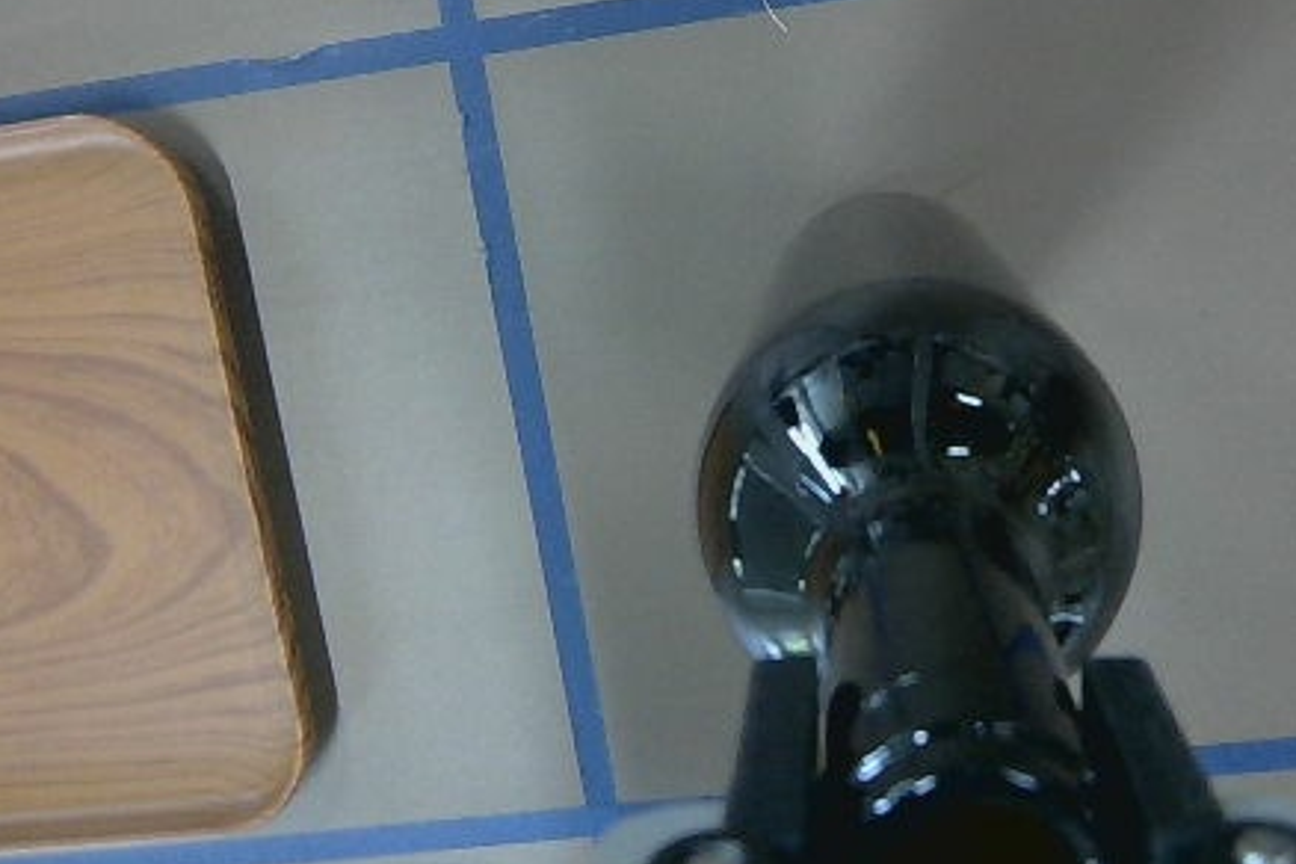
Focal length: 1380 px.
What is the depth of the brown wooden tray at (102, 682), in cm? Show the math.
True size ≈ 22.8 cm
Edges: (106, 122), (106, 835)
Apparent size = 835 − 122 = 713 px
Distance = focal length × true size / apparent size = 1380 × 22.8 / 713 = 44.1 cm
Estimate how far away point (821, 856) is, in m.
0.126
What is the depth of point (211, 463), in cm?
41.5
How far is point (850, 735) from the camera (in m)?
0.133
